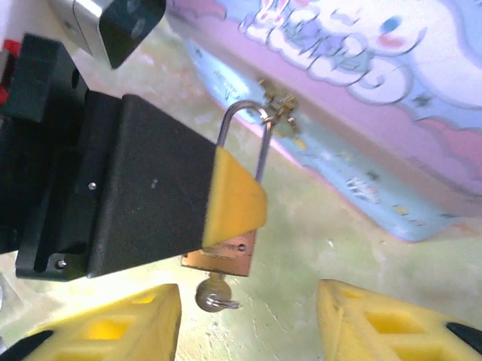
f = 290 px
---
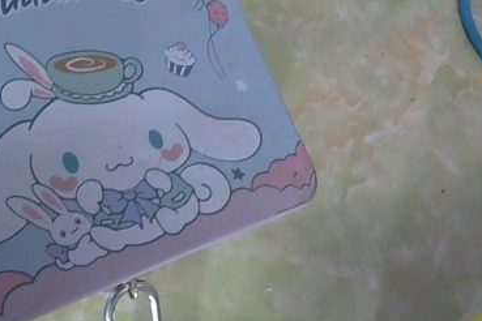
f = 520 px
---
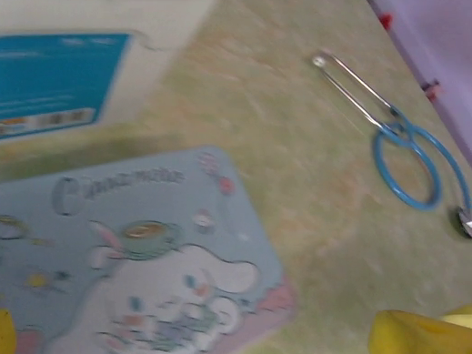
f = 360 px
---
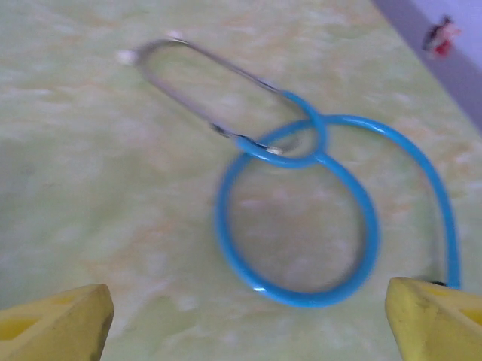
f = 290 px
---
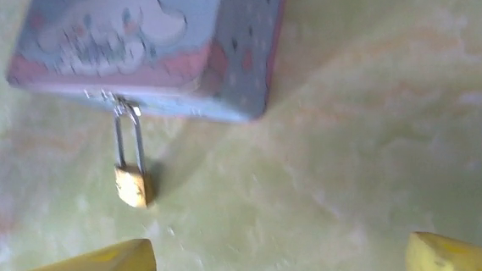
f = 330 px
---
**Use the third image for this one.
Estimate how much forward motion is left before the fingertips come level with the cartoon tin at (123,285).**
7.2 centimetres

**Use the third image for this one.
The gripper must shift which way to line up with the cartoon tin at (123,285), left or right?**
left

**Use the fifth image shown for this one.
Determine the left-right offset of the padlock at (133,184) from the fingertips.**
10.1 centimetres to the left

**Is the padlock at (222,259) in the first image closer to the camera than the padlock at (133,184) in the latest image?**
yes

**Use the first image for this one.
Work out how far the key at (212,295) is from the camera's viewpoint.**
13.0 centimetres

